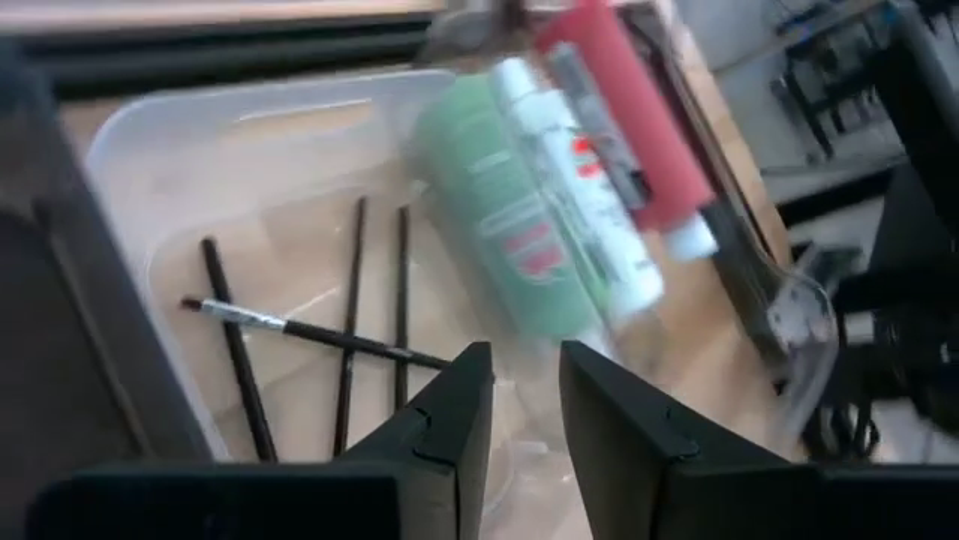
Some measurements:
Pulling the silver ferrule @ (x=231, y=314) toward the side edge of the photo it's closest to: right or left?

left

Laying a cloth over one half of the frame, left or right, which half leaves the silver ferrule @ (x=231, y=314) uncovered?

right

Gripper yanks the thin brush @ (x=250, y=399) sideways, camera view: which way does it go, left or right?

right

